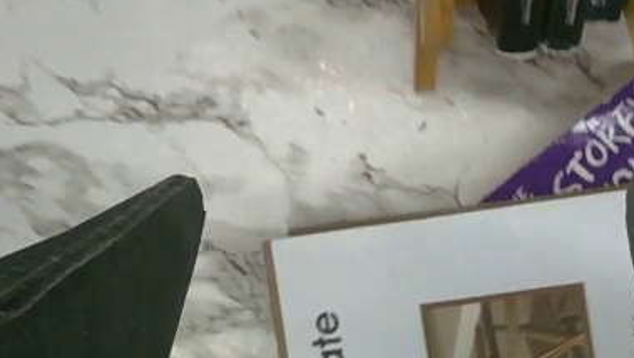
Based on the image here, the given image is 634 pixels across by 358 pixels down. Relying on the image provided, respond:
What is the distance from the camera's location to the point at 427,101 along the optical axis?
385 mm

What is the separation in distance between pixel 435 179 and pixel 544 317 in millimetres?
96

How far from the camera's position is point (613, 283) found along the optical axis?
316 millimetres

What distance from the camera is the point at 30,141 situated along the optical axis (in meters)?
0.406

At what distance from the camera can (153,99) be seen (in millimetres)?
399

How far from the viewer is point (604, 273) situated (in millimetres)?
316

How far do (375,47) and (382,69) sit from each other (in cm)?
1.2

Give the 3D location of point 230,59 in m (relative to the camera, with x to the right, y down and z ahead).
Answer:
(-0.045, -0.064, 0.395)

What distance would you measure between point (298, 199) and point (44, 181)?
131 mm

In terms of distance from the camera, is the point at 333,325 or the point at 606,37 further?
the point at 606,37

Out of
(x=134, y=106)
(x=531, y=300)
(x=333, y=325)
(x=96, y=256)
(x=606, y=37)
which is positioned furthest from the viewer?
(x=134, y=106)

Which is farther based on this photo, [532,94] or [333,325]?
[532,94]

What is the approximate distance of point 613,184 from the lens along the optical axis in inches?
12.51

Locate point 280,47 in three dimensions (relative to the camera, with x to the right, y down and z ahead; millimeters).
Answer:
(-19, -70, 392)

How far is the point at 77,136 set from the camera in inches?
15.89

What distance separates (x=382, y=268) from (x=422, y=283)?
0.020 meters

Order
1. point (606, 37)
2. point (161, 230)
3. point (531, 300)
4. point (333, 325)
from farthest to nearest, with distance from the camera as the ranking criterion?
point (606, 37) → point (333, 325) → point (531, 300) → point (161, 230)

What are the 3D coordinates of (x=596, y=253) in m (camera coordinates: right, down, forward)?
(0.126, 0.034, 0.317)

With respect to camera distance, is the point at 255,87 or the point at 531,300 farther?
the point at 255,87

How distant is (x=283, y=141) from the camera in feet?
1.289

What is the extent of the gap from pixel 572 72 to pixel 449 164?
8.5cm

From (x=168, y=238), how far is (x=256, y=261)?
25.9 cm

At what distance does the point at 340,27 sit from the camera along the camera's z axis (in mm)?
389
